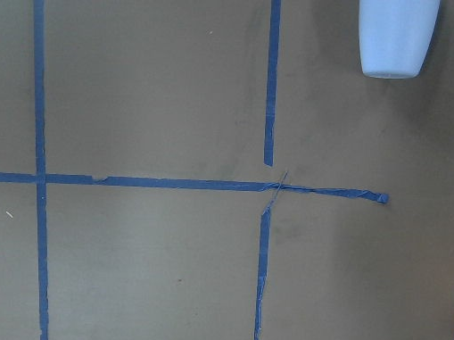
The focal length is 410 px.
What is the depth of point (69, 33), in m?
0.43
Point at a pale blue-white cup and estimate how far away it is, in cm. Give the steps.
Pixel: (396, 27)
Edge pixels: (359, 39), (430, 39)
Size in pixels = 430 - 359 = 71 px
True size ≈ 6.4 cm
Depth = focal length · true size / size in pixels = 410 · 6.4 / 71 = 37.0 cm
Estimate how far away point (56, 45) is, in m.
0.43
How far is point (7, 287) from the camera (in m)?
0.46
